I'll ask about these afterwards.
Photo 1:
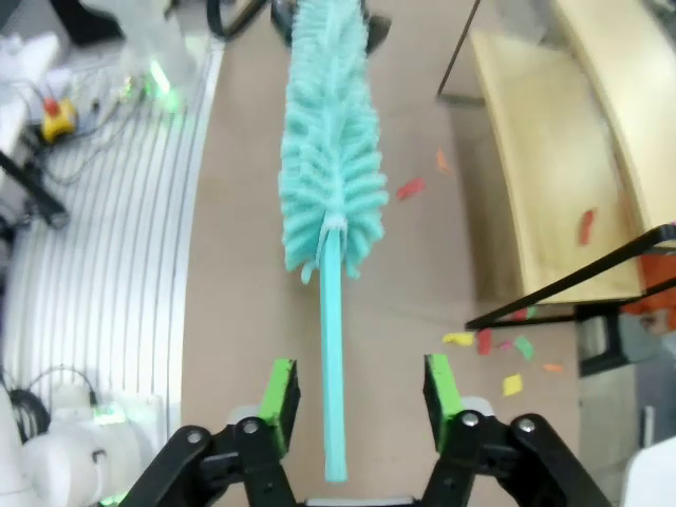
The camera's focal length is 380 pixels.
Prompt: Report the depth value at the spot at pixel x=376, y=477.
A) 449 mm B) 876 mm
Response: A

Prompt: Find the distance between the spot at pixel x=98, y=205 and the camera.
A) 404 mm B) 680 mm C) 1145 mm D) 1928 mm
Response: B

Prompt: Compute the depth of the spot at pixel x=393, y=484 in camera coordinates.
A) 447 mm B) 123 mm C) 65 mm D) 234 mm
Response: A

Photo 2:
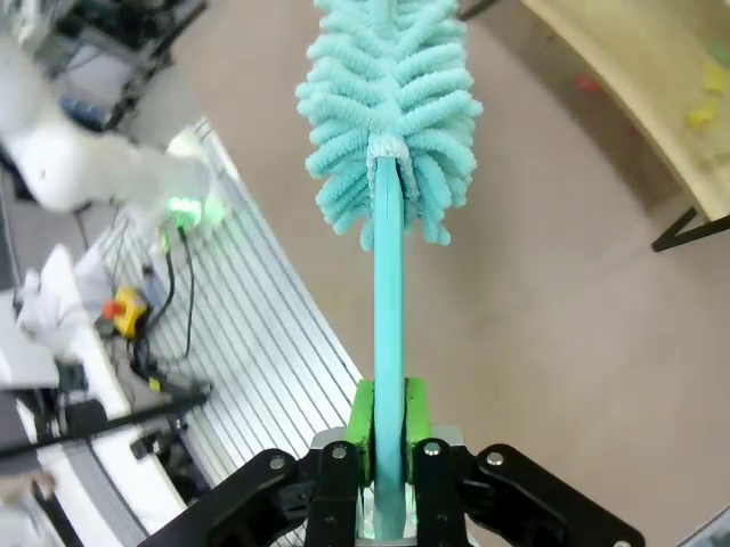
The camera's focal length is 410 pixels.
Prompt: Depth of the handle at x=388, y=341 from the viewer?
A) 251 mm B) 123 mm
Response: B

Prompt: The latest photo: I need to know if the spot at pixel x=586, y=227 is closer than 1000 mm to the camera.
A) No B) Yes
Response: B

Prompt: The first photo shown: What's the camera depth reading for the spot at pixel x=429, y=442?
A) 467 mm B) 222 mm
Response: A

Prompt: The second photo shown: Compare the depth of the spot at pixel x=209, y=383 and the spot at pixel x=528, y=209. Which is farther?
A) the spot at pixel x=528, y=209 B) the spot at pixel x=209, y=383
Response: B

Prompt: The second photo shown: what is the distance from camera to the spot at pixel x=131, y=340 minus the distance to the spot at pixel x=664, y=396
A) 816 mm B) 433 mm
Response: B

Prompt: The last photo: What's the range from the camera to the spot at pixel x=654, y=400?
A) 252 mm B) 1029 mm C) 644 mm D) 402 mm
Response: D

